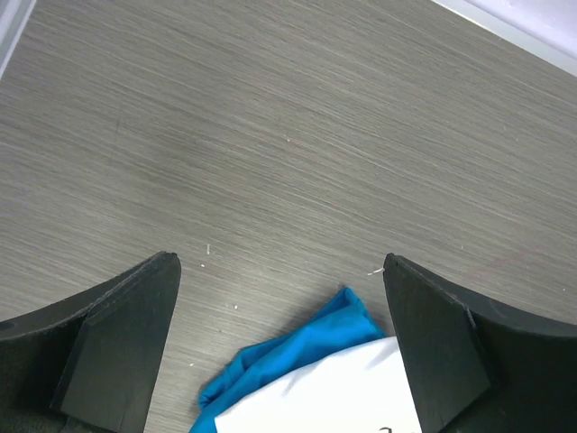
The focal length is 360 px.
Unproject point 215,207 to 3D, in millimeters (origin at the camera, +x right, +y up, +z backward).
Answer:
(-78, 12, -370)

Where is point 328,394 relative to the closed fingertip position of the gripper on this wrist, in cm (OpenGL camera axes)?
(3.9, -14.3, -17.3)

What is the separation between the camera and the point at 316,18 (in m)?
0.398

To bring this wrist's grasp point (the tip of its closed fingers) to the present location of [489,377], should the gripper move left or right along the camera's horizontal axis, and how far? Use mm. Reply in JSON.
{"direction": "right", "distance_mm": 45}

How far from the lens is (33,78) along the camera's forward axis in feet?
1.131

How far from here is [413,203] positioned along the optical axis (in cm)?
41.0

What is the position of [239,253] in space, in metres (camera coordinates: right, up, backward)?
(-0.053, -0.036, -0.373)

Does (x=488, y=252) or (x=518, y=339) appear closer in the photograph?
(x=518, y=339)

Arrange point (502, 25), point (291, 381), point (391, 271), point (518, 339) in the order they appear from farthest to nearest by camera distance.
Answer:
point (502, 25)
point (291, 381)
point (391, 271)
point (518, 339)

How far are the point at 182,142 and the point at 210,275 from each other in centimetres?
14.1

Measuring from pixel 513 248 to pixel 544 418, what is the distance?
17.13 inches

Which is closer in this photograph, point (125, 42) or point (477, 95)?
point (125, 42)

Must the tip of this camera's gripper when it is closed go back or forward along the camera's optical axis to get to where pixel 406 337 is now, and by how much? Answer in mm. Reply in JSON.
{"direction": "back", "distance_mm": 26}

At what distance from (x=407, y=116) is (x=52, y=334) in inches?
16.35

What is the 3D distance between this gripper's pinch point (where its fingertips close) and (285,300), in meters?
0.241

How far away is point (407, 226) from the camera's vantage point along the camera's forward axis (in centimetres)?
40.8

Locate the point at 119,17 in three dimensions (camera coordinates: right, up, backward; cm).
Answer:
(-17.5, 20.7, -36.1)

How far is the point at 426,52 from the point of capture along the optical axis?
0.421 meters

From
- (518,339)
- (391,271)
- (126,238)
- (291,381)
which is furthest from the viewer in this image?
(126,238)

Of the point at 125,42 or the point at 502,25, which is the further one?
the point at 502,25

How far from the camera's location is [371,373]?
0.323 m

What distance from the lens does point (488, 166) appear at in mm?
429

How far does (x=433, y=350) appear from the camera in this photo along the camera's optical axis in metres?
0.102

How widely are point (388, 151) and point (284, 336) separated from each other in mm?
236

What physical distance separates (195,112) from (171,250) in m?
0.146

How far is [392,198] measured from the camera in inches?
15.96

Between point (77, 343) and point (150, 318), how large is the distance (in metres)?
0.040
